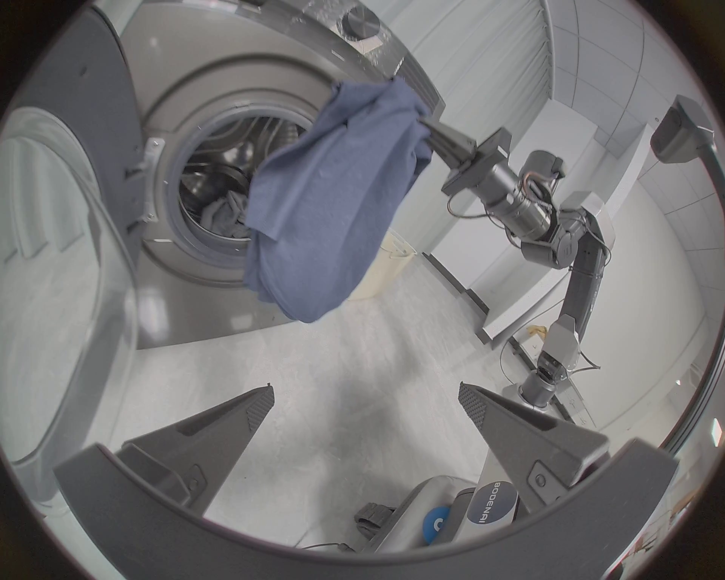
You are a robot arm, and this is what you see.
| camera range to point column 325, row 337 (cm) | 76.3 |
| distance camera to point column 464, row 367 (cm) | 117.0 |
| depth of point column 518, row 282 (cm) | 185.0 |
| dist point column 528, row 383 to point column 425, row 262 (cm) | 218.2 |
